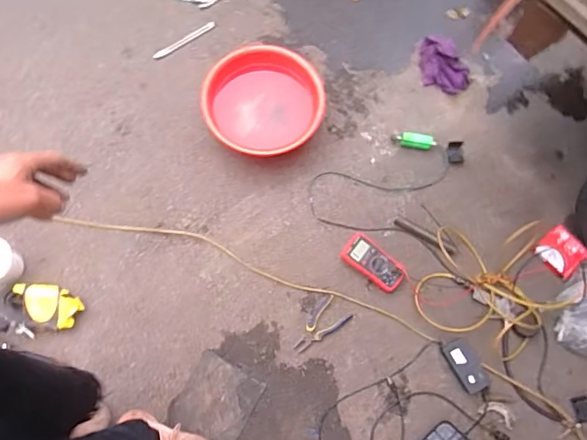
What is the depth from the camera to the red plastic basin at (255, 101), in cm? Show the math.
Opposite edges: (199, 101), (326, 101)
Actual span across the view ≈ 39.5 cm
Span in the image = 326 − 199 = 127 px
Focal length ≈ 460 px
Depth = focal length × actual span / span in the image = 460 × 39.5 / 127 = 143.1 cm
